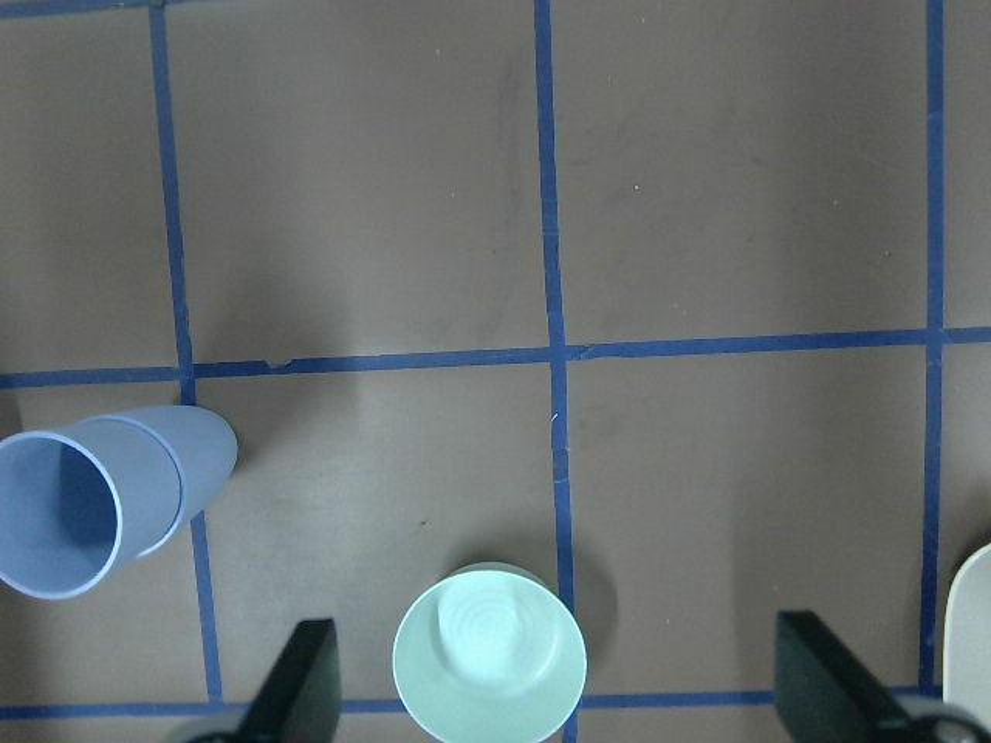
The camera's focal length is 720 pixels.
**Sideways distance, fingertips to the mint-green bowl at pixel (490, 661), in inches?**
Left: 0.7 in

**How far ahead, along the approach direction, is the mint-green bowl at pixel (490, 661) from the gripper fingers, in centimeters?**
Approx. 30.9 cm

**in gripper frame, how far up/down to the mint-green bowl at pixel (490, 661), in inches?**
Down: 6.8 in

